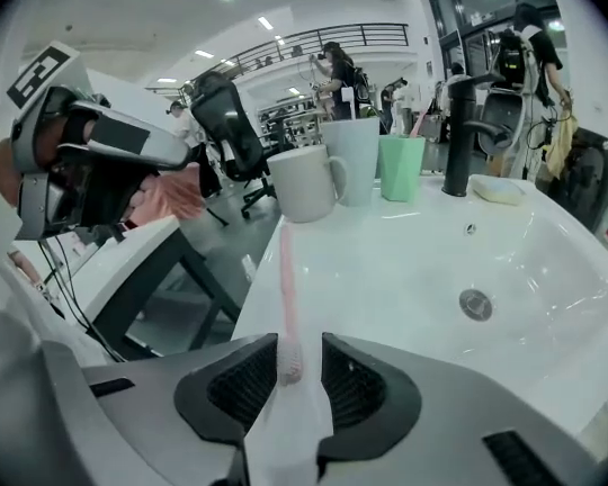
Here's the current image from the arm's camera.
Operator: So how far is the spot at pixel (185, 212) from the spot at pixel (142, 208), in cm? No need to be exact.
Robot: Roughly 28 cm.
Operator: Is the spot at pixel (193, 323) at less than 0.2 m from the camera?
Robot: No.
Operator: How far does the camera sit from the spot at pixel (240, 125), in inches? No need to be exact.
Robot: Roughly 39 in.
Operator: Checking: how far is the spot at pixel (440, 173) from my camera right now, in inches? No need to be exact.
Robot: Roughly 59 in.
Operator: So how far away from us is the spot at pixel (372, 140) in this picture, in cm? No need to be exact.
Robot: Roughly 20 cm.
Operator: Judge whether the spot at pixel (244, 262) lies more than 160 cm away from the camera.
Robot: No.
